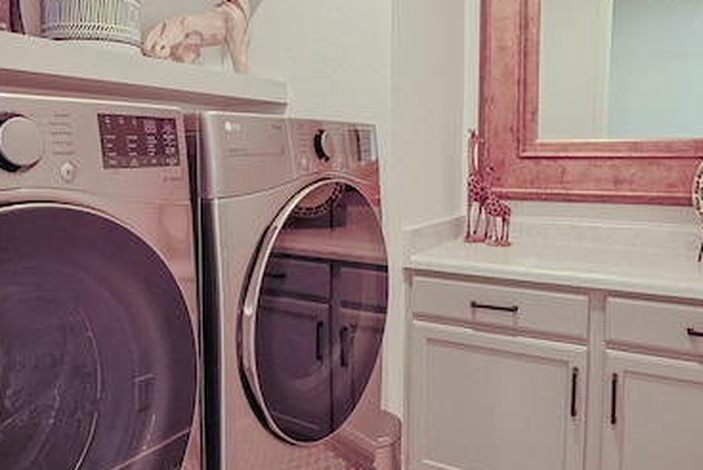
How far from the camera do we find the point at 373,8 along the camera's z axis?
1807 millimetres

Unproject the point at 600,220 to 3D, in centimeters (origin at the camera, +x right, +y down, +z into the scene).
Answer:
(89, -6, 224)

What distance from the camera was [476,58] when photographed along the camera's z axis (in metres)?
2.35

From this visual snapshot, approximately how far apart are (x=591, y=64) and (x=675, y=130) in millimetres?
357

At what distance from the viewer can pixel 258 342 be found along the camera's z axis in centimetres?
112

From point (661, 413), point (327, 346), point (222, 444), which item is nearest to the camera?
point (222, 444)

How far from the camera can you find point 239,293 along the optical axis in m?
1.06

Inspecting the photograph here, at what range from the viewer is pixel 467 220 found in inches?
94.6

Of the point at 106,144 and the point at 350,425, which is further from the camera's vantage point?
the point at 350,425

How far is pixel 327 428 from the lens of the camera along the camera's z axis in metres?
1.38

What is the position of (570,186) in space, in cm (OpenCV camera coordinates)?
(79, -18, 225)

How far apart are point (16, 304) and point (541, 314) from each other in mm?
1411

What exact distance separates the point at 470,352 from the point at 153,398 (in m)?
1.16

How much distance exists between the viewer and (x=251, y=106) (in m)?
2.00

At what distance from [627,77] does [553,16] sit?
0.34 meters

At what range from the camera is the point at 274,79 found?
1.96 metres

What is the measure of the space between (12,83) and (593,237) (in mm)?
1907

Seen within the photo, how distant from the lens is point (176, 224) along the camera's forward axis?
0.94m

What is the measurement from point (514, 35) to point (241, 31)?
1.06 metres

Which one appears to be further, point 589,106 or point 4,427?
point 589,106

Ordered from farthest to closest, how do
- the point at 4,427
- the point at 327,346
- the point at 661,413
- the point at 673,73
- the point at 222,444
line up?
1. the point at 673,73
2. the point at 661,413
3. the point at 327,346
4. the point at 222,444
5. the point at 4,427

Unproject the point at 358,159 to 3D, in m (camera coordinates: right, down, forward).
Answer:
(0.01, -0.18, 1.43)

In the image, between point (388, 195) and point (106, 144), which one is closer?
point (106, 144)
